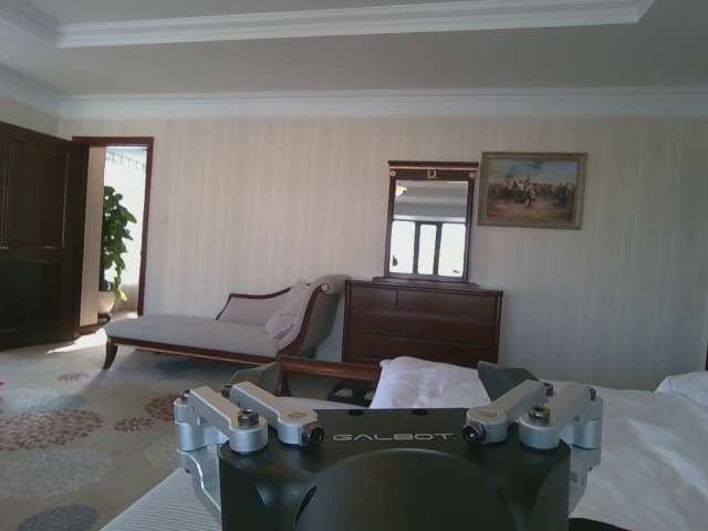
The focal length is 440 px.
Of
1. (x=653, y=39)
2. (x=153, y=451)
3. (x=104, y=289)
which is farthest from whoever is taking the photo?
(x=104, y=289)

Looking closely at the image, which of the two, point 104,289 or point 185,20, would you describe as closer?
point 185,20

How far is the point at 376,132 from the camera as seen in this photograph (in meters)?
3.783

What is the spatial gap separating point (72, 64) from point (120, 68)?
14.90 inches

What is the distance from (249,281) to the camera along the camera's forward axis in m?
4.022

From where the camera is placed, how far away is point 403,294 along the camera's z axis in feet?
10.729

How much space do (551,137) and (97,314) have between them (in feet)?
16.812

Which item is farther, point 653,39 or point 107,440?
point 653,39

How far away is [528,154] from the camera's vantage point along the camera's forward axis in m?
3.522

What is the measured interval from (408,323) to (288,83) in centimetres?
223.8

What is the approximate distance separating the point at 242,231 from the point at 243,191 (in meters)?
0.368

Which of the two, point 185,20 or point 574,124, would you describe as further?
point 574,124

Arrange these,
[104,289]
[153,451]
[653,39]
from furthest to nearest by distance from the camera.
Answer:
[104,289] → [653,39] → [153,451]

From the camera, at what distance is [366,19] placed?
2758 mm

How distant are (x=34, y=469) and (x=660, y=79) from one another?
4.497 m

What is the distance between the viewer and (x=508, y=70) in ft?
10.431

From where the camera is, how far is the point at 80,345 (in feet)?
13.767

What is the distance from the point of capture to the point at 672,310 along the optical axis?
332.3 centimetres

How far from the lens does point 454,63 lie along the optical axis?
3.130 m

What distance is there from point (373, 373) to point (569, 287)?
2360 millimetres

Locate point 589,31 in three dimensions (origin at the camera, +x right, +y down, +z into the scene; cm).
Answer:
(141.6, -144.7, 261.2)

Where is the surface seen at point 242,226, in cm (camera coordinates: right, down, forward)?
(-103.4, -41.3, 403.1)

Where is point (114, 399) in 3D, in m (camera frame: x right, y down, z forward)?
(-1.580, 0.850, 2.851)
